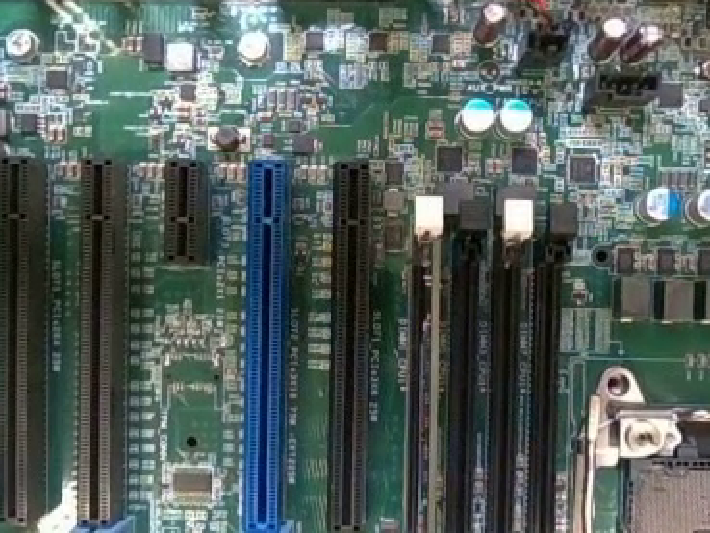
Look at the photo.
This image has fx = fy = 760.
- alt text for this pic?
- Close-up of a green computer motherboard with expansion slots, memory slots and part of a CPU socket.
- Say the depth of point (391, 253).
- Depth: 7.5 in.
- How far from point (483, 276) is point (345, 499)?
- That's roughly 2.6 in.
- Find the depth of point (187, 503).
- 7.4 in, roughly.
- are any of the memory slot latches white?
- Yes, two of them are.
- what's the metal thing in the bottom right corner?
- It's part of a CPU socket with its metal retention bracket and a screw.
